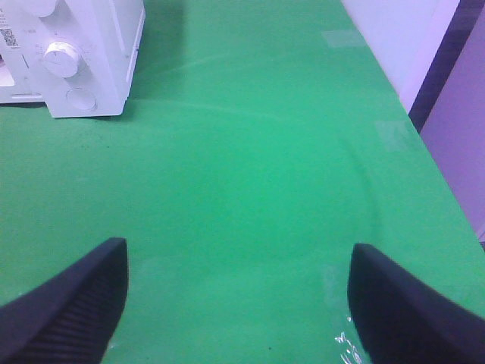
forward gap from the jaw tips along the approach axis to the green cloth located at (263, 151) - 35.4 cm
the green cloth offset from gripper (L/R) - 3.3 cm right
